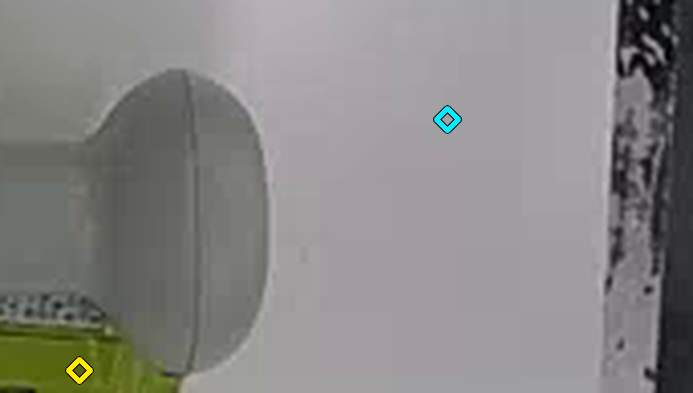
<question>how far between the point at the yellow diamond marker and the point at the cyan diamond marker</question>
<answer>0.245 meters</answer>
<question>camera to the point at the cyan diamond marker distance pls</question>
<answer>0.427 meters.</answer>
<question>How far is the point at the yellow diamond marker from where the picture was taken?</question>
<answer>The camera is 0.230 meters from the point at the yellow diamond marker.</answer>
